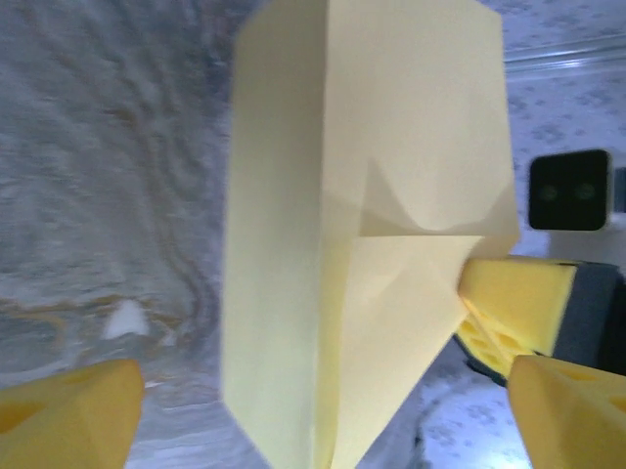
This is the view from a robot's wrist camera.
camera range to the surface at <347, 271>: 12cm.
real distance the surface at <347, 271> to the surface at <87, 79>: 13cm.
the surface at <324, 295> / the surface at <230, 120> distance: 14cm.
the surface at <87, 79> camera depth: 15cm.
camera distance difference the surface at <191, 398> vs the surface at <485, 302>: 7cm.
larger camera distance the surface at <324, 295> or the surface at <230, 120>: The surface at <230, 120>.
